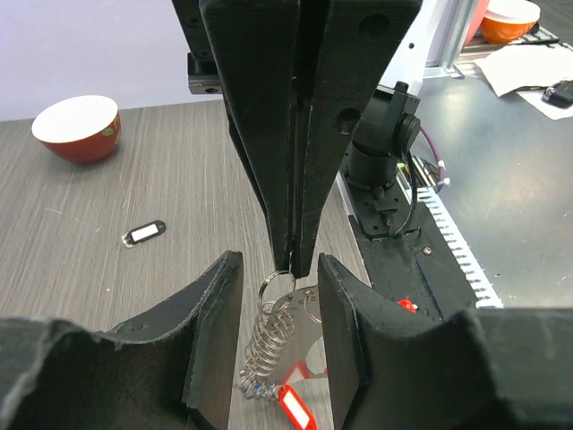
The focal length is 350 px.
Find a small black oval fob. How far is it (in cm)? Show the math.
Position in the image: (143, 234)
Edge pixels: (122, 242), (165, 223)
Apparent span = sqrt((165 - 122)**2 + (242 - 223)**2) = 47 px
True span ~ 5.5 cm
Depth = focal length * true span / apparent span = 350 * 5.5 / 47 = 41.0 cm
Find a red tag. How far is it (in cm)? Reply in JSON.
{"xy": [294, 408], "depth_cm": 28.4}
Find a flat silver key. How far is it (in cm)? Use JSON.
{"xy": [309, 309], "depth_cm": 18.0}
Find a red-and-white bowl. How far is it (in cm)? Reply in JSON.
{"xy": [79, 127], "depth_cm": 52.7}
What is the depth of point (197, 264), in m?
0.41
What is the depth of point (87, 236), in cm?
43.7
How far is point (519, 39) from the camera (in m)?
0.76
